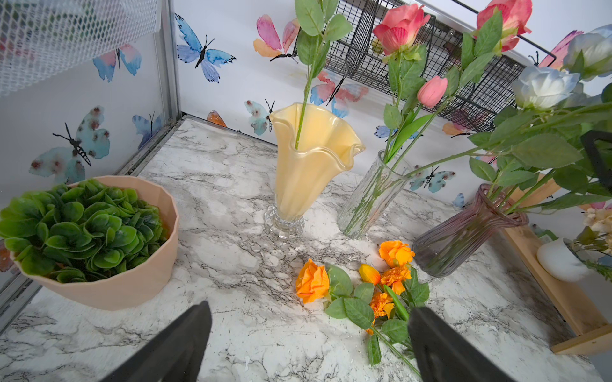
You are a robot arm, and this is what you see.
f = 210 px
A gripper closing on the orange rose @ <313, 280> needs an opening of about 2.2 inches.
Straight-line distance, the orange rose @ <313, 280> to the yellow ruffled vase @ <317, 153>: 7.8 inches.
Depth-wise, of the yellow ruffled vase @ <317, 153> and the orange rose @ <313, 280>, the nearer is the yellow ruffled vase.
